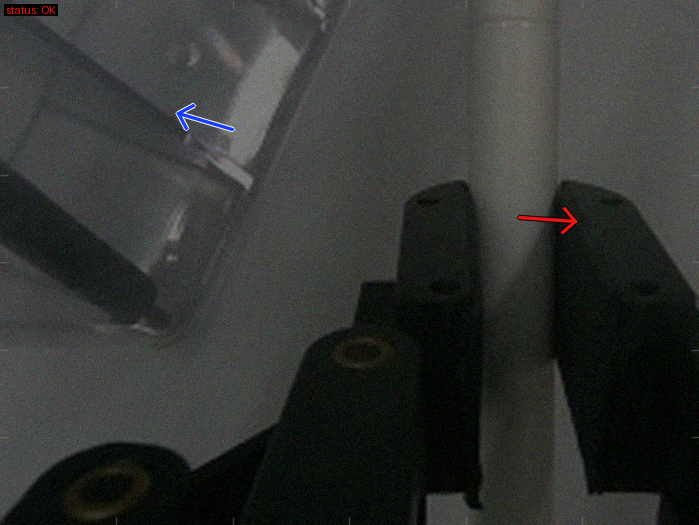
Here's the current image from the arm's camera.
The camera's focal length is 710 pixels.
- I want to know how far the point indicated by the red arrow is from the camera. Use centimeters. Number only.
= 8.5
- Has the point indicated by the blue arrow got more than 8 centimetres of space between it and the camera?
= Yes.
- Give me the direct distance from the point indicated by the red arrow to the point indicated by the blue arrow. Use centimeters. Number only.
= 11.8
